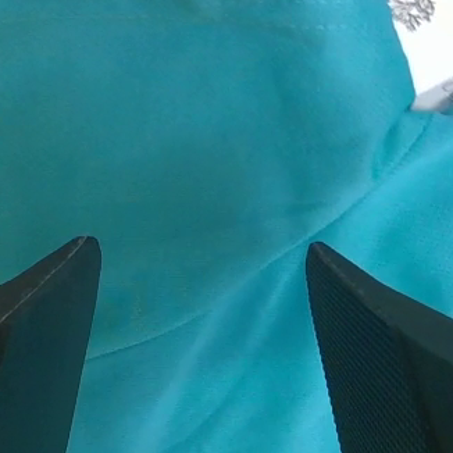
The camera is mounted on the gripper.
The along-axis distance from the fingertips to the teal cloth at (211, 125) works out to 0.04 metres.
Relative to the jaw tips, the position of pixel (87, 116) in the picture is higher.
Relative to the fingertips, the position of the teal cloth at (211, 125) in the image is higher.
